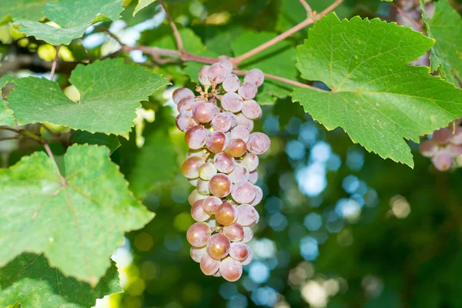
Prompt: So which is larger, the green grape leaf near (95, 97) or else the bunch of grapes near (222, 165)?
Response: the bunch of grapes

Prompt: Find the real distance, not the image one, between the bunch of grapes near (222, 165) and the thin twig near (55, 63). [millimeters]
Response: about 171 mm

